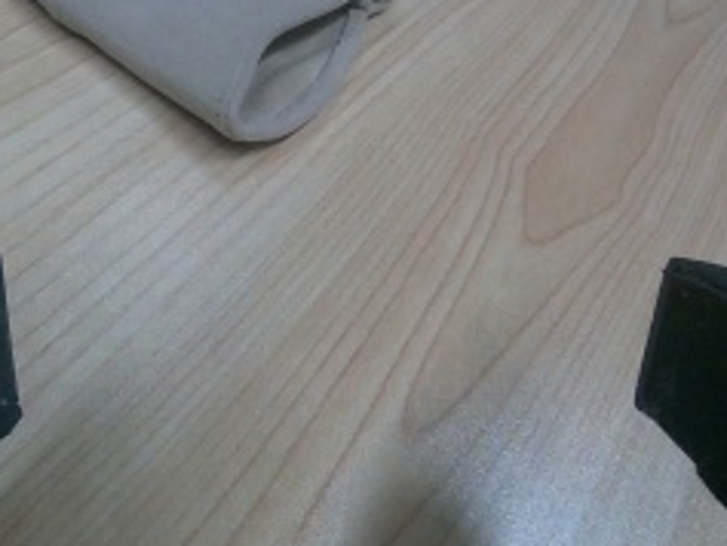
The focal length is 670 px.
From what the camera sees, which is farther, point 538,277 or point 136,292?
point 538,277

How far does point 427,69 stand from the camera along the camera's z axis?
0.188 meters

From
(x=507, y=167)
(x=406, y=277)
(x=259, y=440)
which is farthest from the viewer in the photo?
(x=507, y=167)

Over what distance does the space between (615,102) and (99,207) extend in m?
0.149

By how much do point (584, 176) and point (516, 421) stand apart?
7.6 centimetres

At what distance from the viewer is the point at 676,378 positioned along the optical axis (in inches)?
3.58

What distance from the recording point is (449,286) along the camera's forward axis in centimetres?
14.4

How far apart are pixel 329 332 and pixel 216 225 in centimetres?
3.3

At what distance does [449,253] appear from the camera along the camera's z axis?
0.493 ft

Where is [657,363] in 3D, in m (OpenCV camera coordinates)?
(0.038, 0.012, 0.094)

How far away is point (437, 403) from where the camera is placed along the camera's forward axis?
127mm

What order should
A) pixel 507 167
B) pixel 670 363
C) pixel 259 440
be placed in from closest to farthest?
pixel 670 363
pixel 259 440
pixel 507 167

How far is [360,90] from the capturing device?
0.174 m

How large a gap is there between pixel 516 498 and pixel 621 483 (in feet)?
0.072

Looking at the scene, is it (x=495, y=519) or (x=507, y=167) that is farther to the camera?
(x=507, y=167)

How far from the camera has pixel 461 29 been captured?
203 millimetres

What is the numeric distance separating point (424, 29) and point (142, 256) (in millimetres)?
117

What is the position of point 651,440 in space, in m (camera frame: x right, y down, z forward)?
(0.054, 0.032, 0.137)

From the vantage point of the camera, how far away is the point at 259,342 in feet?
0.404

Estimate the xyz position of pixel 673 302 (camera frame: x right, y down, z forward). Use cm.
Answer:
(3.8, 0.4, 9.0)

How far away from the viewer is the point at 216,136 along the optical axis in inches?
5.92

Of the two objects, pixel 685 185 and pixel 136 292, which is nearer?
pixel 136 292

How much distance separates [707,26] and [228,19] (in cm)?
17.2
